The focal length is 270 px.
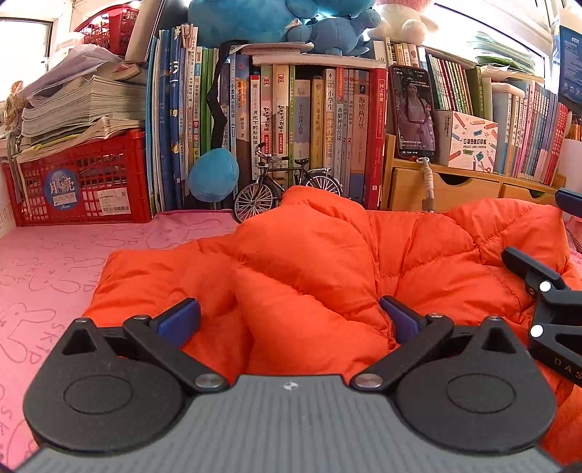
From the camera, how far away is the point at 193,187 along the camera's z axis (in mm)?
347

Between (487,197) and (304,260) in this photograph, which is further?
(487,197)

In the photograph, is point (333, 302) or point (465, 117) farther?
point (465, 117)

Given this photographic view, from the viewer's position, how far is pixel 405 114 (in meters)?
0.38

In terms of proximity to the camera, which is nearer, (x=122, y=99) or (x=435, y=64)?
(x=122, y=99)

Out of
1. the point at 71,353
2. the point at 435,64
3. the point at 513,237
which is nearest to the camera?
the point at 71,353

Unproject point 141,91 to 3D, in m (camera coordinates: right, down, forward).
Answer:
(-0.242, -0.235, 0.348)

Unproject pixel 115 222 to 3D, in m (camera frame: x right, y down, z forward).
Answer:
(-0.278, -0.022, 0.367)

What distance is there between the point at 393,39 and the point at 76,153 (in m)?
0.56

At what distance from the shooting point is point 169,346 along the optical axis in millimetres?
74

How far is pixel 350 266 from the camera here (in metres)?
0.13

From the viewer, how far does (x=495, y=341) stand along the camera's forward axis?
0.233ft

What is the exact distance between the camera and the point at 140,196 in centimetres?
35.7

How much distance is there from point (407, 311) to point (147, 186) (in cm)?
38.4

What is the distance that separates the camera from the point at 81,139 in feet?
0.80

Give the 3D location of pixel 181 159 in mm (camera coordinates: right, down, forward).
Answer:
(-159, -112, 364)

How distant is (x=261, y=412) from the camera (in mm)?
49

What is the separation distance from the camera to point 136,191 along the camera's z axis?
0.35 meters

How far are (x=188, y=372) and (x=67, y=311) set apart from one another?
0.727 ft

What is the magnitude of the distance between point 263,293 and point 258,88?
0.34 meters

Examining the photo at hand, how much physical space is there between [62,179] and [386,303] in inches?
19.94

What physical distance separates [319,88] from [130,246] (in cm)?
35.5

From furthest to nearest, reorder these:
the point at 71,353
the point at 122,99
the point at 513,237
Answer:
the point at 122,99
the point at 513,237
the point at 71,353
